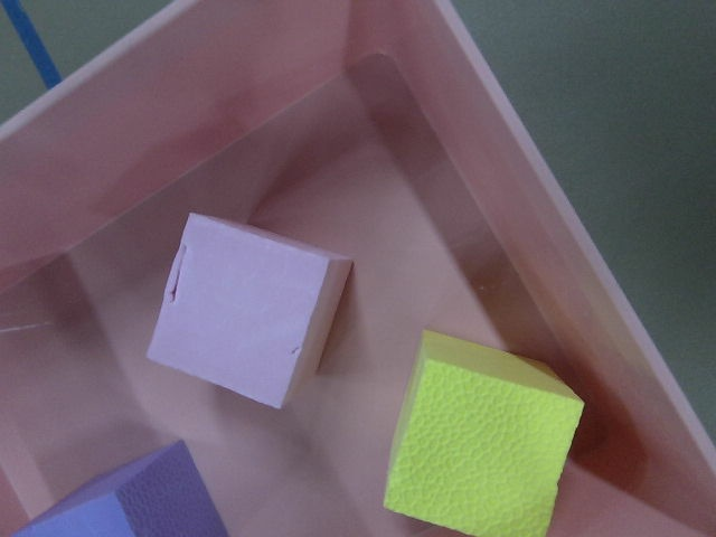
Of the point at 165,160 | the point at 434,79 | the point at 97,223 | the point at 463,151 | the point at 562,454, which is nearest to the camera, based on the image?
the point at 562,454

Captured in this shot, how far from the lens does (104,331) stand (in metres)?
0.282

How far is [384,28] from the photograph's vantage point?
0.231 meters

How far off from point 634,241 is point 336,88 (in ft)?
0.533

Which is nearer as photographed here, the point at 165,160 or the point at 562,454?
the point at 562,454

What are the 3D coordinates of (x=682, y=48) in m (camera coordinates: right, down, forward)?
(0.151, -0.101, 0.239)

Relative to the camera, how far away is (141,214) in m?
0.277

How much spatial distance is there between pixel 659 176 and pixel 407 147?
0.119 meters

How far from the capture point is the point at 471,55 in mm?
154

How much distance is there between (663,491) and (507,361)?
0.074 meters

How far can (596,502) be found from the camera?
0.697 feet

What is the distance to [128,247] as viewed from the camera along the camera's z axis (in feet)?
0.912

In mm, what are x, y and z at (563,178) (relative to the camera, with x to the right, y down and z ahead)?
(98, -42, 248)

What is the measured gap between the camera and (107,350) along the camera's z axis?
28.2 centimetres

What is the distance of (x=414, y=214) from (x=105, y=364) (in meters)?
0.186

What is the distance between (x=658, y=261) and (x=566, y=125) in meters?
0.077

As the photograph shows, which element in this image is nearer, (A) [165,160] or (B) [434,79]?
(B) [434,79]

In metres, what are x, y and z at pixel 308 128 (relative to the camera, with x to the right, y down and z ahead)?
(-0.025, -0.070, 0.262)

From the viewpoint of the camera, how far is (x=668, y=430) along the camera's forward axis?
0.558 feet

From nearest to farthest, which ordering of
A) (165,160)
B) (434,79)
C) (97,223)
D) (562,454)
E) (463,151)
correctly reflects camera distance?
(562,454) < (434,79) < (463,151) < (165,160) < (97,223)

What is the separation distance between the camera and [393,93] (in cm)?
25.5

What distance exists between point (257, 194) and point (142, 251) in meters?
0.071

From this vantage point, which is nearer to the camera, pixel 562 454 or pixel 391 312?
pixel 562 454
